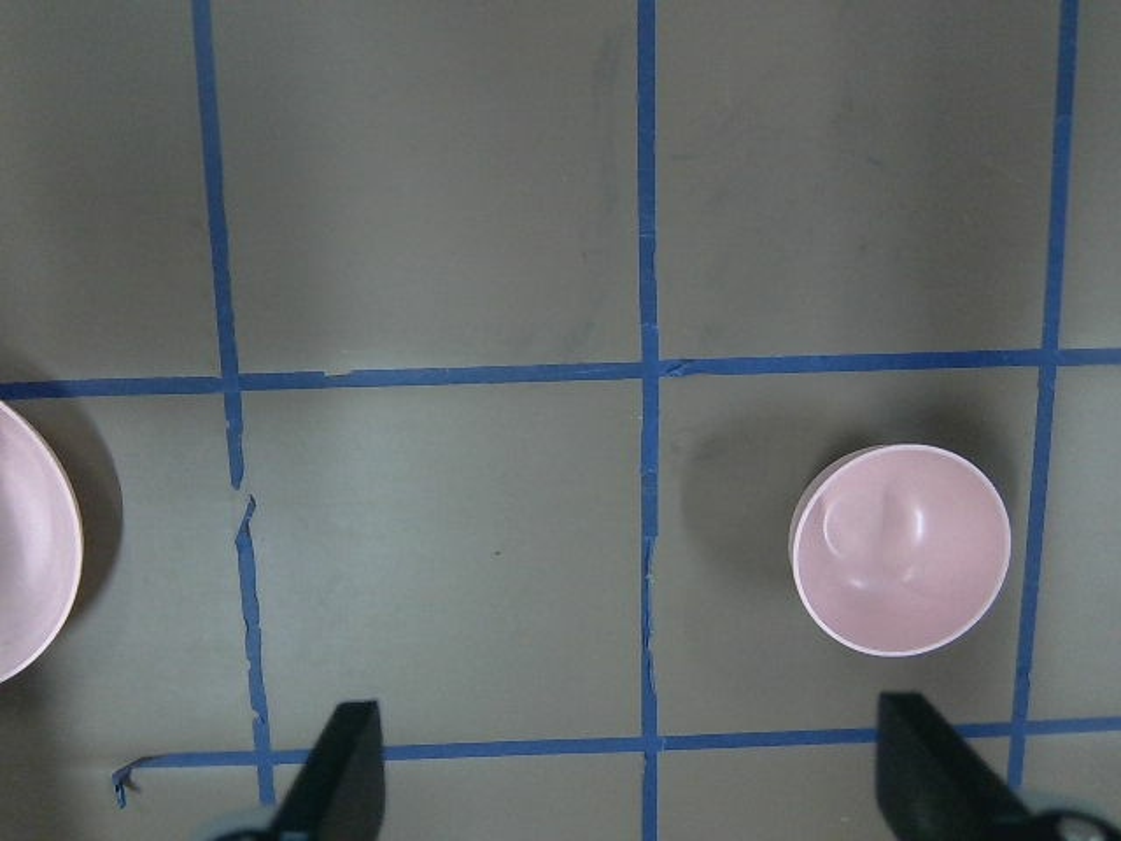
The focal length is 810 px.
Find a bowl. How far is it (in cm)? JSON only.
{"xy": [901, 535], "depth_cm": 48.9}
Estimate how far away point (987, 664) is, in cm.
51.2
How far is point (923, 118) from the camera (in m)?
0.452
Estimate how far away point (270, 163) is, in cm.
44.9
